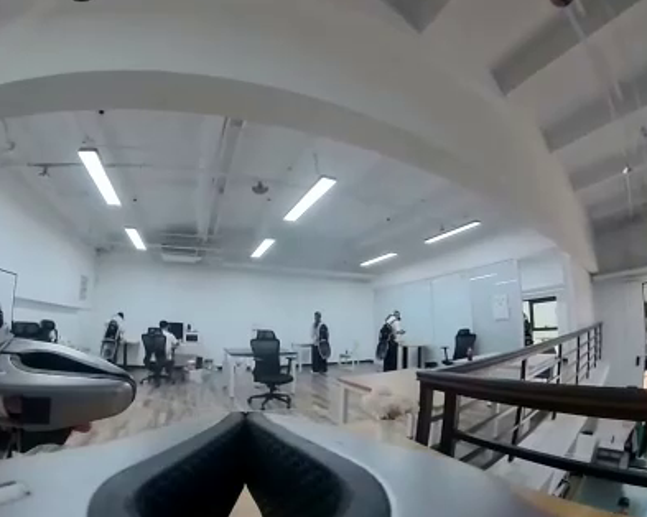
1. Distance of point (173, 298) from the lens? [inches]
196.6 inches
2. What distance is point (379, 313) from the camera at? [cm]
697.7 centimeters
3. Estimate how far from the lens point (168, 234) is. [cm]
499.1 centimeters
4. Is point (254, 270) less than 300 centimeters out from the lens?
no
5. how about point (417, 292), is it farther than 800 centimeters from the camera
no
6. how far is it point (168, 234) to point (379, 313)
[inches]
229.9 inches
